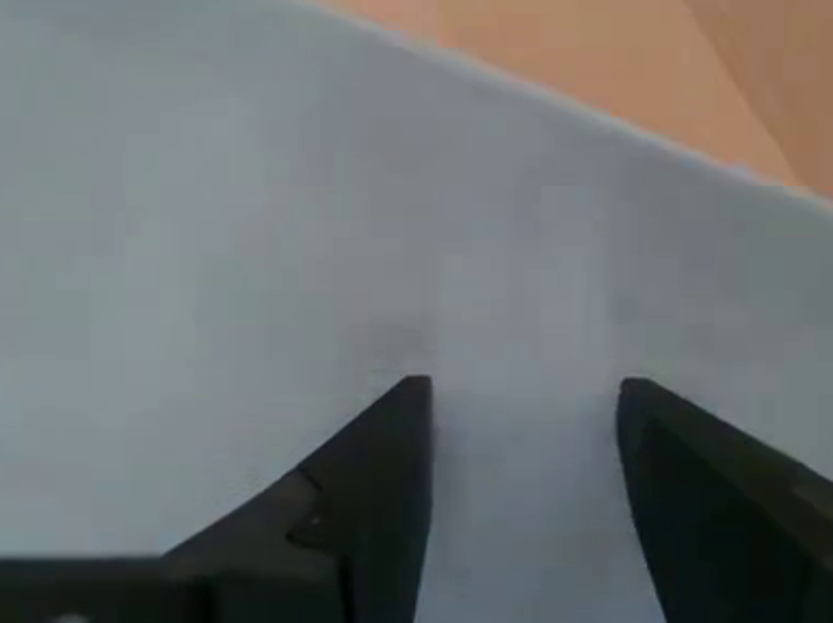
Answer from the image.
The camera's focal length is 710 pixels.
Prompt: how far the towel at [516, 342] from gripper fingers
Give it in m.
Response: About 0.014 metres

